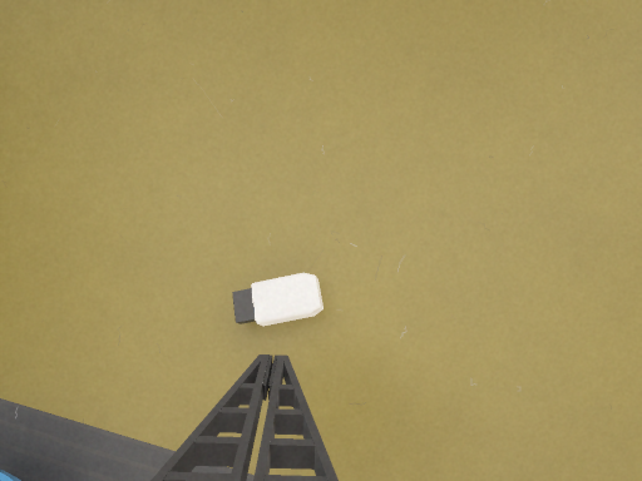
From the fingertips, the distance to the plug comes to 75 millimeters.
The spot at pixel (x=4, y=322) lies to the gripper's left.
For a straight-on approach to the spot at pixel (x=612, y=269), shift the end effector 179 millimeters to the right and 11 millimeters up.
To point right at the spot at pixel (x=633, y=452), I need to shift 172 millimeters to the right and 68 millimeters down.
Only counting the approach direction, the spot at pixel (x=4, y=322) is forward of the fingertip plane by 108 millimeters.
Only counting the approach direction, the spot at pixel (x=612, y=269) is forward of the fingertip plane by 77 millimeters.
